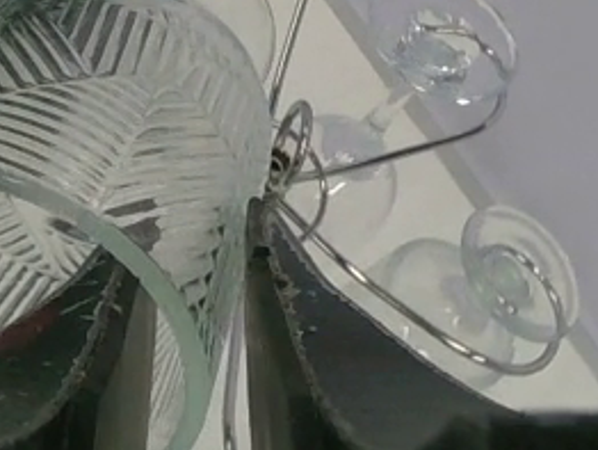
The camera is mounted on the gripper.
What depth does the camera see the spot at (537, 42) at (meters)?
I'd say 0.714 m.
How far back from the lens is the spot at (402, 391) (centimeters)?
Looks like 8.0 cm.
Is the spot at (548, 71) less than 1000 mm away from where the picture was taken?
yes
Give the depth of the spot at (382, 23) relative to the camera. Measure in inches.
15.4 in from the camera.
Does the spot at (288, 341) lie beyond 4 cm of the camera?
yes
